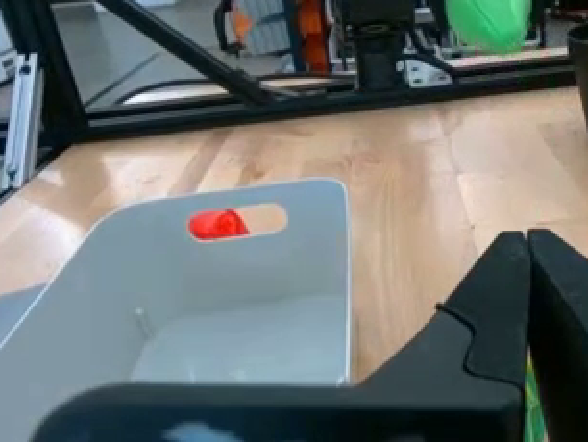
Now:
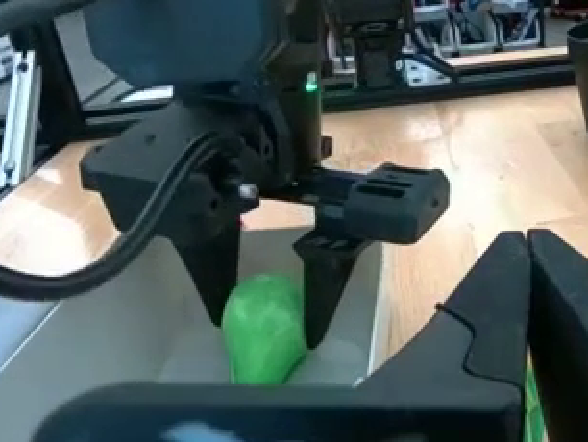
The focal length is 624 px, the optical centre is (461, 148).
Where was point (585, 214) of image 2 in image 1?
[585, 214]
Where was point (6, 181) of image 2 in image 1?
[9, 183]
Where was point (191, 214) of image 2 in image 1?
moved
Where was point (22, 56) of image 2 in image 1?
[24, 58]
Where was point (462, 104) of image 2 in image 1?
[463, 105]
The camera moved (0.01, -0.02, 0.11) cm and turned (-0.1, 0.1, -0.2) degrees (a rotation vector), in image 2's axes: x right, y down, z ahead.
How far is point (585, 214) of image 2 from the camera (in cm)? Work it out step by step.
In image 1: (585, 214)
Lens distortion: small
Without the rotation = (585, 214) rotated by (0.1, -0.1, 0.2) degrees = (584, 213)
Shift in x = 584 - 585 = -1 px, too small to triangulate
Estimated depth ≈ 46.8 cm
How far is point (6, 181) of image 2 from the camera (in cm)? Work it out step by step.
In image 1: (9, 183)
Lens distortion: too large to triangulate
Estimated depth ≈ 59.5 cm
